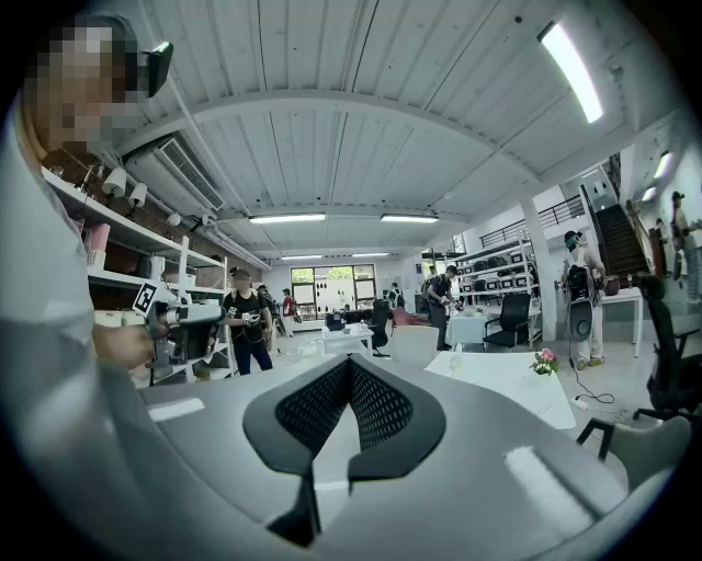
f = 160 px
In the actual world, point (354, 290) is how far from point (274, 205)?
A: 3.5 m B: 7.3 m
A
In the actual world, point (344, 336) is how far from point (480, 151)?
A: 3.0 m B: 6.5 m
A
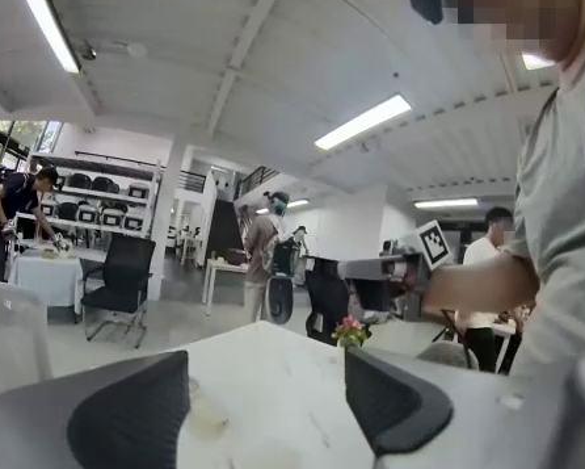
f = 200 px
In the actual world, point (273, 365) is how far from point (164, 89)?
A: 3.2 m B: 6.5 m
A
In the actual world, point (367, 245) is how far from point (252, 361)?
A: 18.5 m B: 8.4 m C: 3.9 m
C
